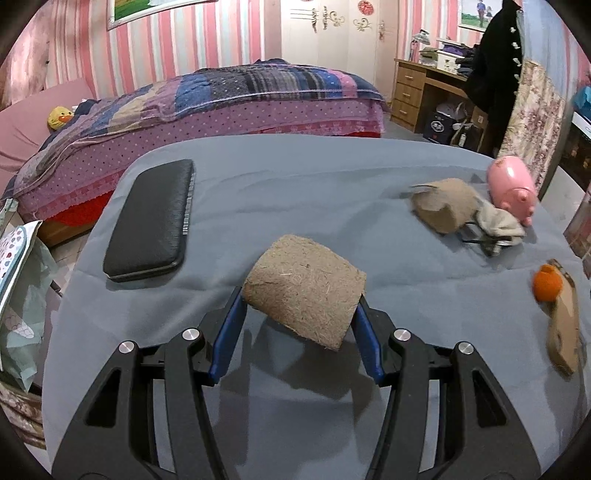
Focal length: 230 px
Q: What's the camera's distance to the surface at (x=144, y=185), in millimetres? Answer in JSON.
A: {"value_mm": 211}
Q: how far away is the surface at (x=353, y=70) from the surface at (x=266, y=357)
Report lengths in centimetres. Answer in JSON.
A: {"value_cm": 290.3}
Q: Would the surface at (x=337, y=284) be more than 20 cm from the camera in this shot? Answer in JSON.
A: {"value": false}
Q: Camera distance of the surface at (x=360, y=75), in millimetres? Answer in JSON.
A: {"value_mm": 2176}
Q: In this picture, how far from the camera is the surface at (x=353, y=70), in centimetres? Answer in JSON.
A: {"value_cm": 210.3}
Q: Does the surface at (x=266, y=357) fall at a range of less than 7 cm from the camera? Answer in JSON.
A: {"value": false}
